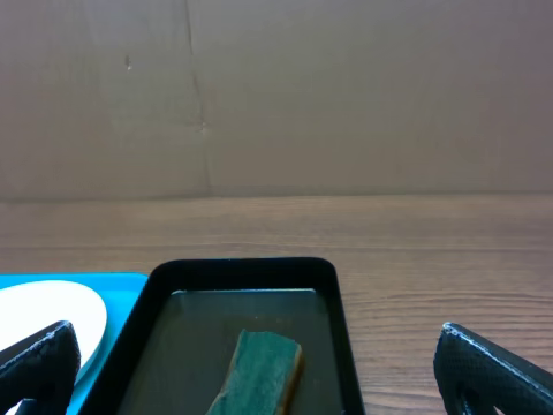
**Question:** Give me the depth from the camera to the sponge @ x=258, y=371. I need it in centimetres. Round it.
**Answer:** That's 28 centimetres.

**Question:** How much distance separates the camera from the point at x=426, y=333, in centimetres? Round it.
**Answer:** The point at x=426, y=333 sits about 34 centimetres away.

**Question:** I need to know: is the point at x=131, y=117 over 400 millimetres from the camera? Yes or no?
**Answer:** yes

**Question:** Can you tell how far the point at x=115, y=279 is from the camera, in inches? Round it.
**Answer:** Roughly 17 inches.

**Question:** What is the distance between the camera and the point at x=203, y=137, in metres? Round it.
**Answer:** Roughly 0.61 metres.

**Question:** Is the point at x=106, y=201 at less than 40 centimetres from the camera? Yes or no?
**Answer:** no

